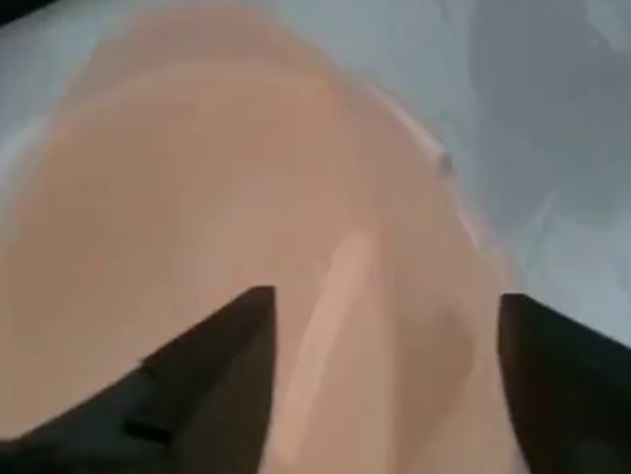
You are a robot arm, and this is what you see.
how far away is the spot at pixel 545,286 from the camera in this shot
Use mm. The depth is 226 mm.
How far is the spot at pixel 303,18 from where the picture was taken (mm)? It's 311 mm away.
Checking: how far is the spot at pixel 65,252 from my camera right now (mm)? Depth: 237 mm.
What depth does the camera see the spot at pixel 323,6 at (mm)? It's 309 mm away.
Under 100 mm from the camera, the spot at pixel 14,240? No
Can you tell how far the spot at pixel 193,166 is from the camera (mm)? Approximately 238 mm.
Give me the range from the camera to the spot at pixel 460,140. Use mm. Estimated at 259 mm.
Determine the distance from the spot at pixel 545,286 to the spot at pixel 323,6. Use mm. I'd say 173 mm.
